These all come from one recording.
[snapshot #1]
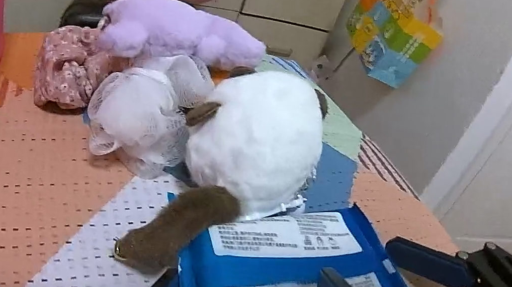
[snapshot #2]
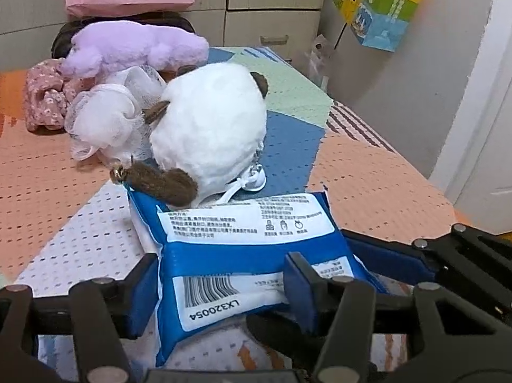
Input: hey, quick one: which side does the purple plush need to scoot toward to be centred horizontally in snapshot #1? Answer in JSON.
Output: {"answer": "right"}
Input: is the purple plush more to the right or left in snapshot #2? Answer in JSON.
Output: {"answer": "left"}
